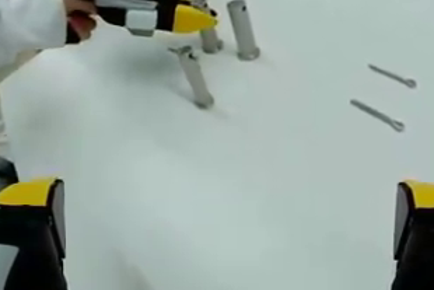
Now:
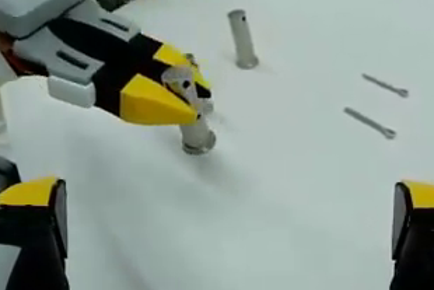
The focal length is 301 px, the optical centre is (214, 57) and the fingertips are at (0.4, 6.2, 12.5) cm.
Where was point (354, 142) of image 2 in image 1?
[359, 135]
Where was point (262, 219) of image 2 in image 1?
[266, 216]
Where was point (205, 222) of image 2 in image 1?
[204, 217]
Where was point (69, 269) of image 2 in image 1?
[66, 269]
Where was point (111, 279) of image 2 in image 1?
[109, 278]
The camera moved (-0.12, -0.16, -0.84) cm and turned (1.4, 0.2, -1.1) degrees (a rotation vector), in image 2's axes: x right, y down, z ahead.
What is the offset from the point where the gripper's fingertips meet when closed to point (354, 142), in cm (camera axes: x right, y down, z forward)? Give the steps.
Match in image 1: (359, 135)
Lens distortion: too large to triangulate
Depth ≈ 21.3 cm
Right of the camera ≈ 11.0 cm
Down from the camera ≈ 6.7 cm
From the fingertips = (right, down, depth) - fingertips = (11.0, 6.7, 21.3) - (0.4, 6.2, 12.5) = (10.6, 0.5, 8.8) cm
Between the fingers? no
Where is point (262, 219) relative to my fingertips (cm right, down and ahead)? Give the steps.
Match in image 1: (266, 216)
Lens distortion: too large to triangulate
Depth ≈ 18.2 cm
Right of the camera ≈ 3.2 cm
Down from the camera ≈ 11.0 cm
From the fingertips = (right, down, depth) - fingertips = (3.2, 11.0, 18.2) - (0.4, 6.2, 12.5) = (2.8, 4.8, 5.7) cm
Between the fingers? no
